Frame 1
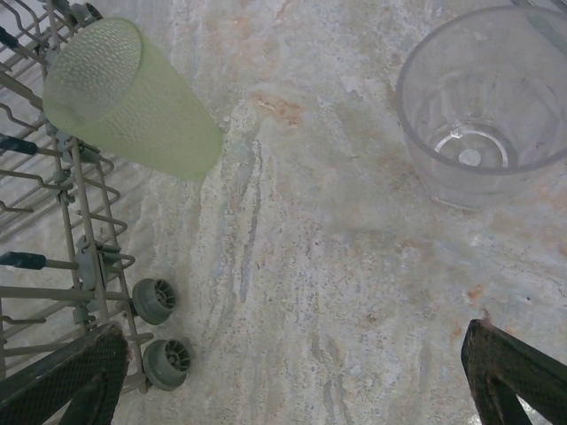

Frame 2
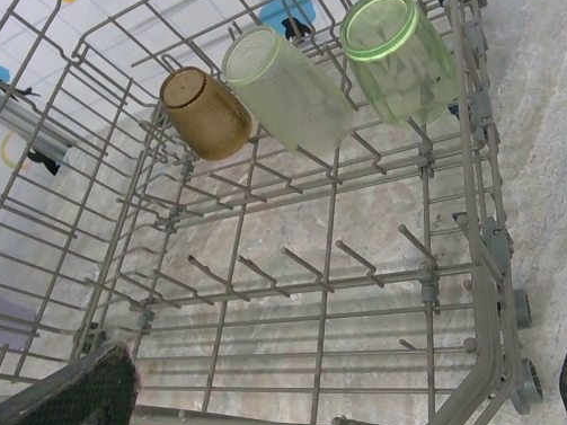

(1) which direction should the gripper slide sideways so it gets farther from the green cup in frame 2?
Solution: Left
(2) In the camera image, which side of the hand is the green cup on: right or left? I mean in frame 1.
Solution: Left
